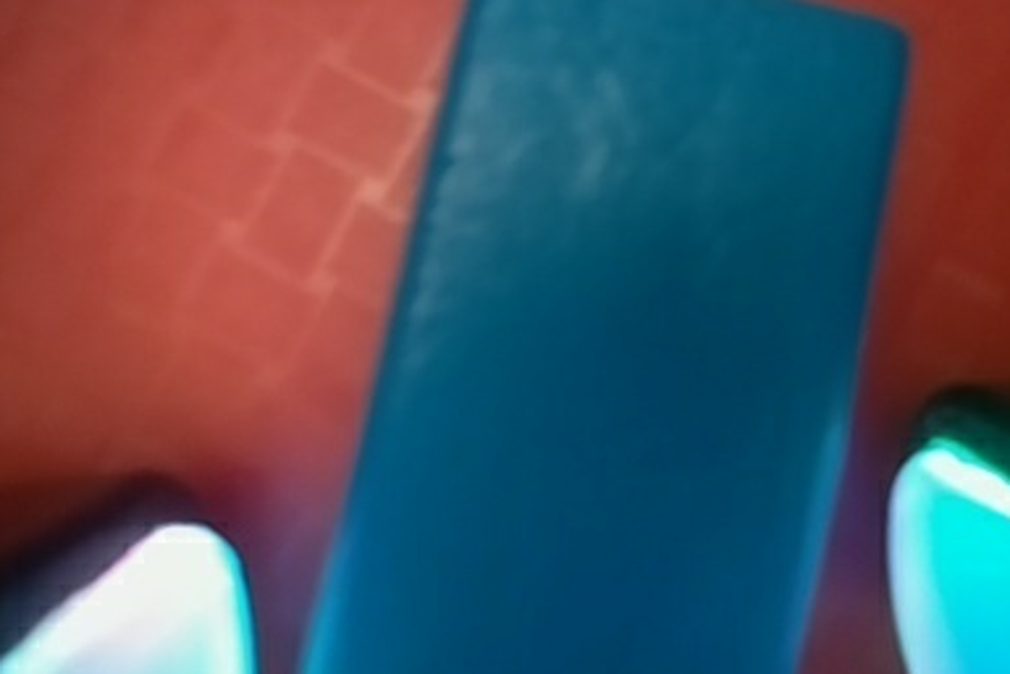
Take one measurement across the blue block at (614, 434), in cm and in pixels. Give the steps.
Real span ≈ 3.7 cm
Edges: (380, 380), (837, 486)
Span in the image = √((837 - 380)² + (486 - 380)²) = 469 px
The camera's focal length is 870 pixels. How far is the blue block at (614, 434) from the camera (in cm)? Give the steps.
Distance = focal length × real span / span in the image = 870 × 3.7 / 469 = 6.9 cm
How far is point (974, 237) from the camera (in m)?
0.074
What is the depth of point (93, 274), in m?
0.071
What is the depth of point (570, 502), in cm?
6.7
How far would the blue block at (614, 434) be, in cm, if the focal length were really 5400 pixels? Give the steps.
Distance = focal length × real span / span in the image = 5400 × 3.7 / 469 = 42.6 cm
